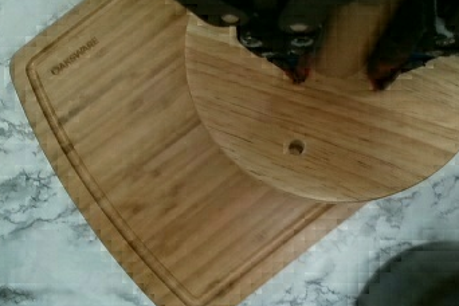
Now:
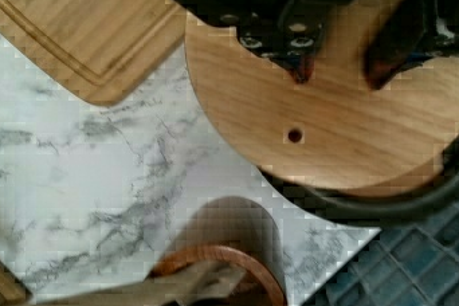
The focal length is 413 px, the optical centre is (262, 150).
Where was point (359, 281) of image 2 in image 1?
out of view
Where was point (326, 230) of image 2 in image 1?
out of view
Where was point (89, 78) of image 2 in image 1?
[184, 299]
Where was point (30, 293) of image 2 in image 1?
out of view
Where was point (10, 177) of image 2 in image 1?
out of view
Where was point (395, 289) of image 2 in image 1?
out of view
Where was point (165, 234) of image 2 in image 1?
out of view
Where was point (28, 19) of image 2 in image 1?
[131, 228]
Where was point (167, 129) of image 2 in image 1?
out of view
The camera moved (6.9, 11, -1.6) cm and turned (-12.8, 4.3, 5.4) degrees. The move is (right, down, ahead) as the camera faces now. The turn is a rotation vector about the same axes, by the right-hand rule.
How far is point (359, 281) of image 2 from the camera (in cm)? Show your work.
Match in image 1: out of view, so can't triangulate
Depth ~ 36.5 cm
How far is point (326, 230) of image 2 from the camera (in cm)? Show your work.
Match in image 1: out of view, so can't triangulate
Depth ~ 38.4 cm
